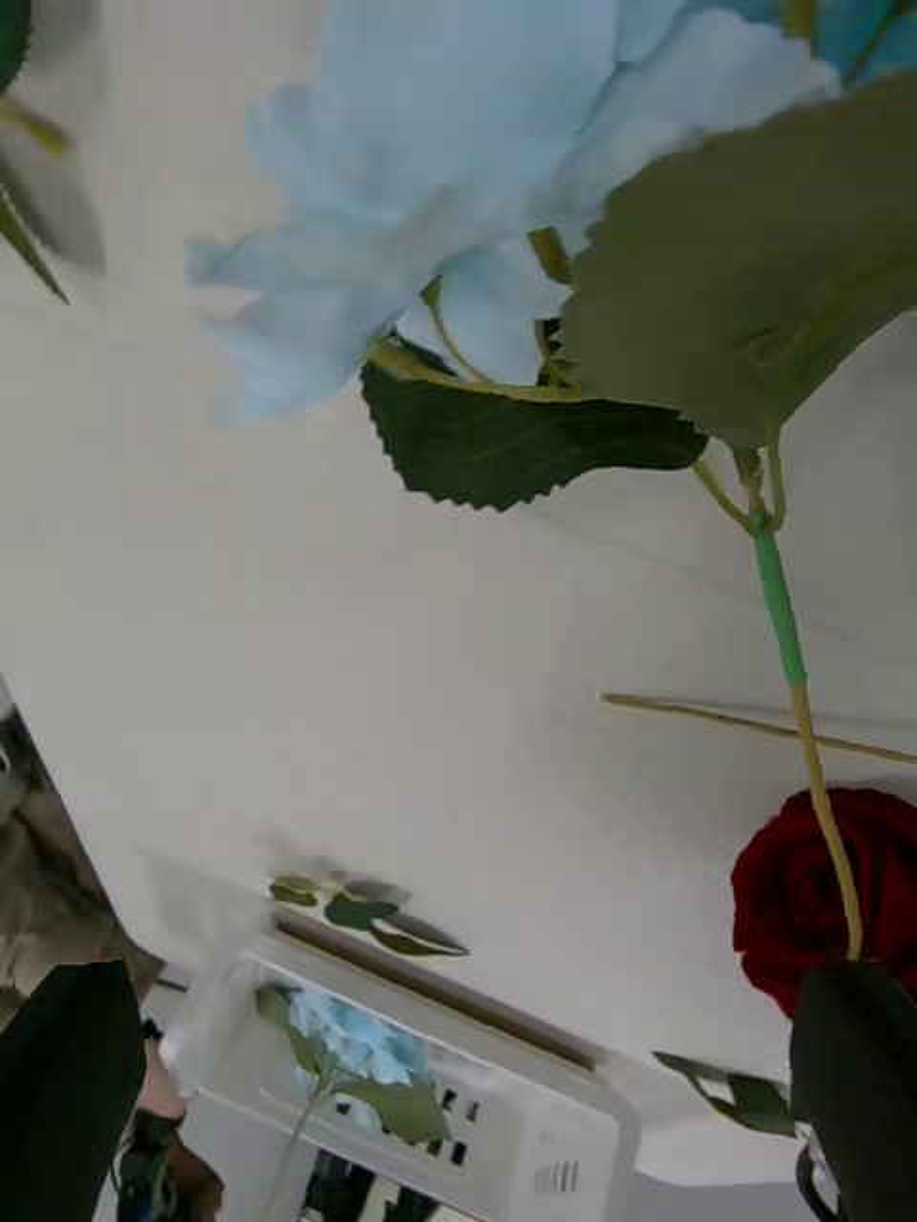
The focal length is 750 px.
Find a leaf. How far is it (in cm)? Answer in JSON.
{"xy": [440, 443], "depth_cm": 17.4}
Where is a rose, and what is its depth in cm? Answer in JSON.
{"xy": [788, 898], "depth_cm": 27.0}
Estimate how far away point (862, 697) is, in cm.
24.0
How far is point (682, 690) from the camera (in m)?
0.27
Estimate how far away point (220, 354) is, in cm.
22.8
